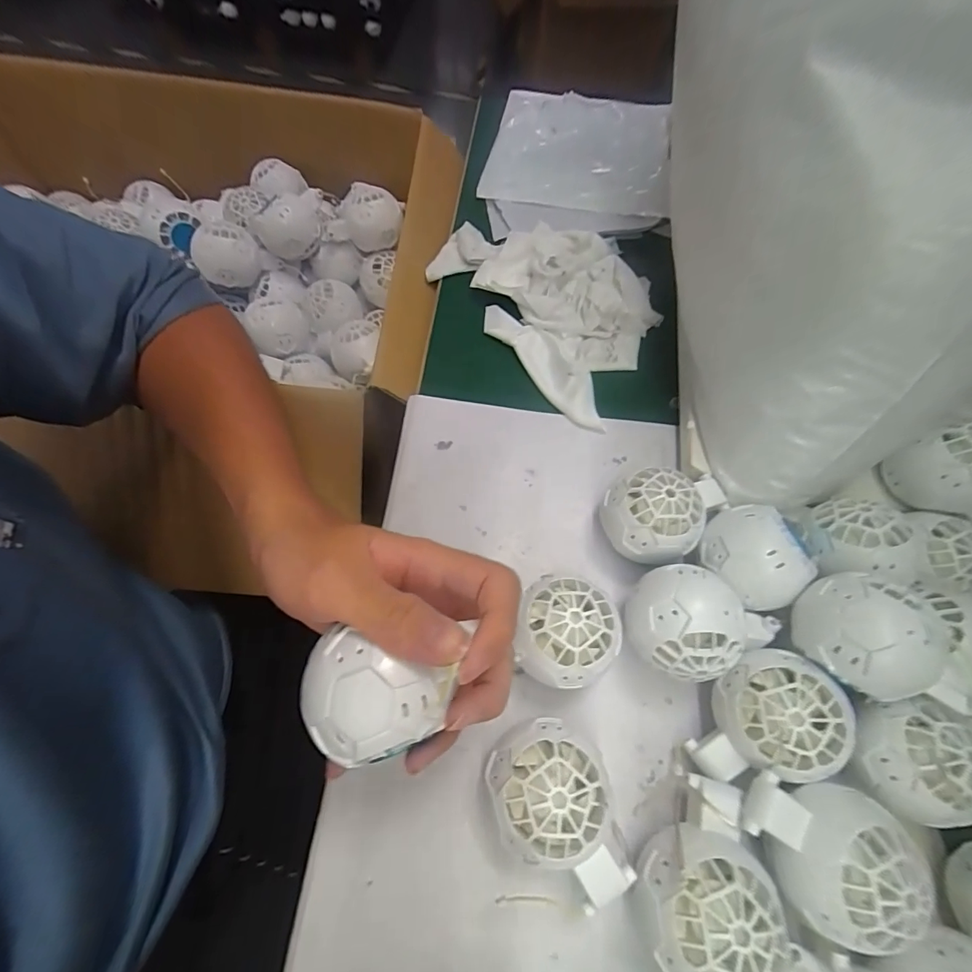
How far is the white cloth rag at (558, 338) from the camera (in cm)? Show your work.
Opposite edges: (433, 260), (603, 427)
True size ≈ 21.2 cm
Apparent size = √((603 − 433)² + (427 − 260)²) = 238 px
Focal length ≈ 460 px
Distance = focal length × true size ÷ apparent size = 460 × 21.2 ÷ 238 = 41.0 cm
